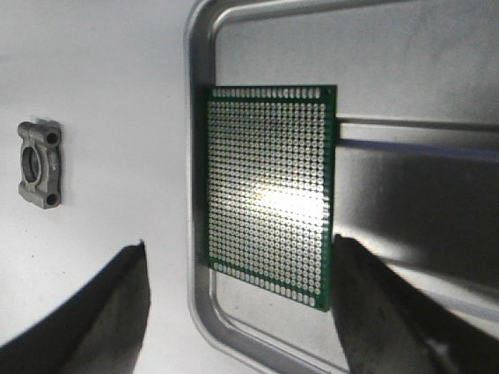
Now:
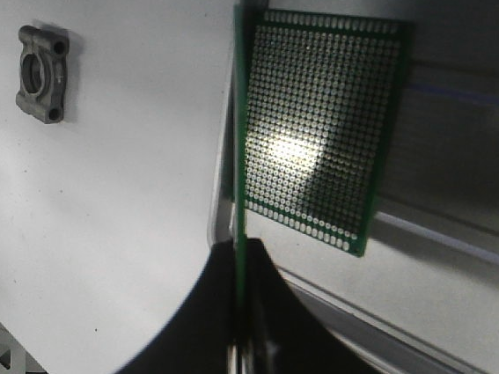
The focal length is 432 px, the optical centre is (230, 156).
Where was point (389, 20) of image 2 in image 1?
[312, 86]
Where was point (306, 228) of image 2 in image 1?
[275, 287]
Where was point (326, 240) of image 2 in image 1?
[294, 298]
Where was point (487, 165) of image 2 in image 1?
[418, 209]
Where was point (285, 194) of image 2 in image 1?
[252, 254]
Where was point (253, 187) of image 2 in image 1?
[225, 251]
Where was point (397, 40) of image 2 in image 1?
[321, 103]
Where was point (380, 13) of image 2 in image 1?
[305, 81]
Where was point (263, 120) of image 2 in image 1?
[224, 185]
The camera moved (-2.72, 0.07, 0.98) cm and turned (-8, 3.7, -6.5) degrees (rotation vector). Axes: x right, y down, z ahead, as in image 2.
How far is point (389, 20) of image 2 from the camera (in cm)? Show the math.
Same point in image 1: (312, 86)
Lens distortion: small
With the camera's turn undone = (312, 86) rotated by (8, -3.7, 6.5) degrees = (297, 32)
Disparity in x = 297 - 389 = -92 px
Pixels from centre = 297 - 230 = 67 px
Depth = (focal length × move right - pixels from centre × move ahead) / disparity = (432 × (-2.72) - 67 × 0.98) / (-92) = (-1175.04 - 65.66) / (-92) = -1240.7 / (-92) = 13.5 cm
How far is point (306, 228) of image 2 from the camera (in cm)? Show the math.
Same point in image 1: (275, 287)
Lens distortion: small
With the camera's turn undone = (275, 287) rotated by (8, -3.7, 6.5) degrees = (235, 226)
Disparity in x = 235 - 306 = -71 px
Pixels from centre = 235 - 230 = 5 px
Depth = (focal length × move right - pixels from centre × move ahead) / disparity = (432 × (-2.72) - 5 × 0.98) / (-71) = (-1175.04 - 4.9) / (-71) = -1179.94 / (-71) = 16.6 cm
